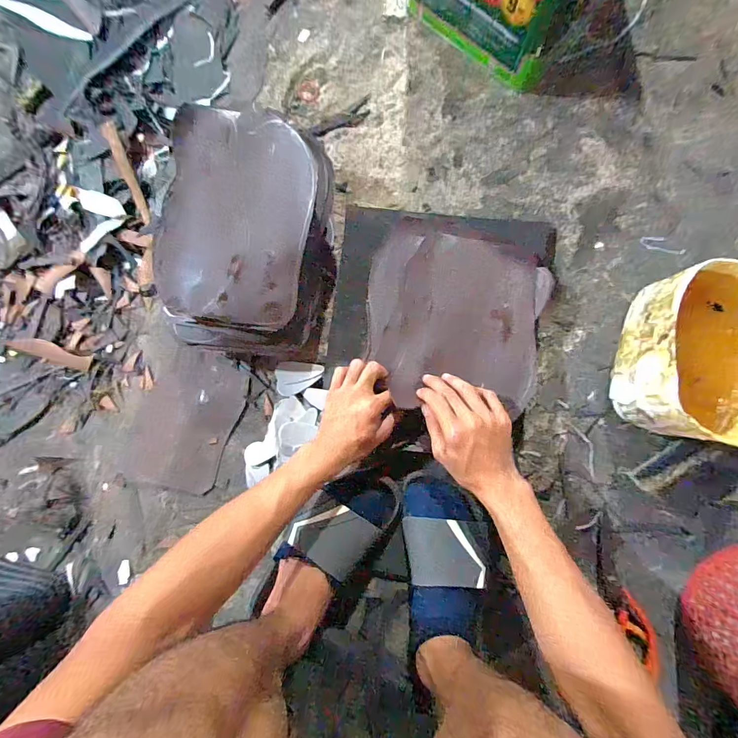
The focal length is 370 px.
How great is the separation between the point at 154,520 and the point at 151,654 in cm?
30.9

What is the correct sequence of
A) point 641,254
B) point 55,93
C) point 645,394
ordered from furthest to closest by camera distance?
point 55,93, point 641,254, point 645,394

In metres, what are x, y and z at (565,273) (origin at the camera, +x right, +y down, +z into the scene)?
(0.284, -0.138, 0.540)

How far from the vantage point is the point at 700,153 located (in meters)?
0.531

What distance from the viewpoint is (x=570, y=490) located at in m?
0.513

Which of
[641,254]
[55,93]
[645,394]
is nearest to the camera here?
[645,394]

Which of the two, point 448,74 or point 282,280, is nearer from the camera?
point 282,280

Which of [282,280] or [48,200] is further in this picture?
[48,200]

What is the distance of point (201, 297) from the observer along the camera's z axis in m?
0.445

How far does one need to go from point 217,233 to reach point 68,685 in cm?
42.5

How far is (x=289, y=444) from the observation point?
1.682 ft

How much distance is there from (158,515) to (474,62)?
2.681 feet

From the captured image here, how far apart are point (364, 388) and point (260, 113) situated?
1.196 feet

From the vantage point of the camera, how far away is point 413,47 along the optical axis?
569 mm

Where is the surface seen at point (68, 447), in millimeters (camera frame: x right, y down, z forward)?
(-504, 131, 628)

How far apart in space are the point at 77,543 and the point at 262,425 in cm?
38.3

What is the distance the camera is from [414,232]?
522 millimetres

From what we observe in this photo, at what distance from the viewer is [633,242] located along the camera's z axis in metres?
0.534

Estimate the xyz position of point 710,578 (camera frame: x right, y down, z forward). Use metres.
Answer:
(0.421, 0.258, 0.461)

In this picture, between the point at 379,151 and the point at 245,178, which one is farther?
the point at 379,151

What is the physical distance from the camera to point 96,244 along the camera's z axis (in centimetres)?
61.9

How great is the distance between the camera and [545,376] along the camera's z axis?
53.0 centimetres

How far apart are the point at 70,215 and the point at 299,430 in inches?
21.10
